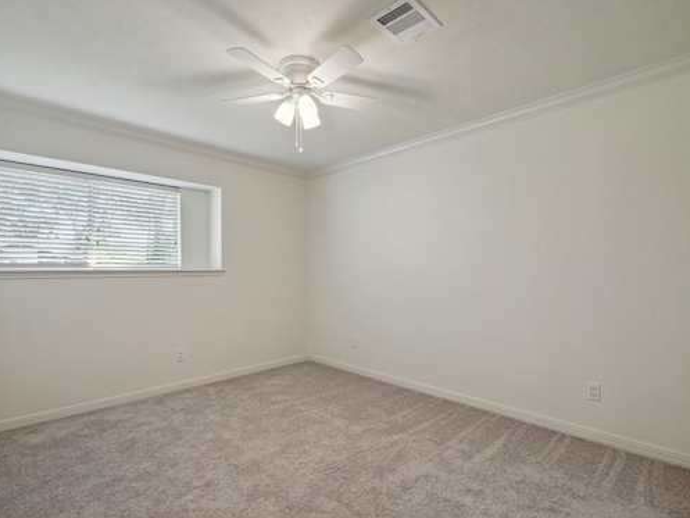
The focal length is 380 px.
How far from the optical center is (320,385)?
3815 millimetres

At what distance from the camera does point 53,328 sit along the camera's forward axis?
302 centimetres

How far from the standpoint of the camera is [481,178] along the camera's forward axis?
10.5 ft

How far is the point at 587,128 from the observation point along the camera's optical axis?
2638 millimetres

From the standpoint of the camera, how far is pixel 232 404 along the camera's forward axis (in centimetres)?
328

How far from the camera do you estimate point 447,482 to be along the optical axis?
2060 millimetres

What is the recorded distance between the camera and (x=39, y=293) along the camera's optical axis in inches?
117

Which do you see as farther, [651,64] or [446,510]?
[651,64]

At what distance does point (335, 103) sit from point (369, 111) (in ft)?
1.87

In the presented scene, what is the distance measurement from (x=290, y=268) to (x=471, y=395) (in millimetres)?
2582

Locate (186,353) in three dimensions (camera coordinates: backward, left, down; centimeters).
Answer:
(-379, 160, 96)

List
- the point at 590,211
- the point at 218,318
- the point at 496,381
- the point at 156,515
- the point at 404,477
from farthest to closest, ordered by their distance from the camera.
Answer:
1. the point at 218,318
2. the point at 496,381
3. the point at 590,211
4. the point at 404,477
5. the point at 156,515

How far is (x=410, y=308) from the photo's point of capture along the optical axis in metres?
3.75

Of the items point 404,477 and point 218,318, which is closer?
point 404,477

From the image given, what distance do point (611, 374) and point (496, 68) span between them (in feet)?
7.04

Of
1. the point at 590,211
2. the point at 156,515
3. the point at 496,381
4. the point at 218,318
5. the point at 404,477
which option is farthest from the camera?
the point at 218,318

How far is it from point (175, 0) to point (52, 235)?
2439mm

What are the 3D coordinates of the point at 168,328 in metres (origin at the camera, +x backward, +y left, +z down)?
(-3.68, 1.73, 0.69)

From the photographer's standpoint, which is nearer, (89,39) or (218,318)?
(89,39)

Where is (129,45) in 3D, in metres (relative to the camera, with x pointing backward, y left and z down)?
(-2.14, 1.19, -1.18)

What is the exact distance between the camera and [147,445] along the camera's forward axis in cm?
254

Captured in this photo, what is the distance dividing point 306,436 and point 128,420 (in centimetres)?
148

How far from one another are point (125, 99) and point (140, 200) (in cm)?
125
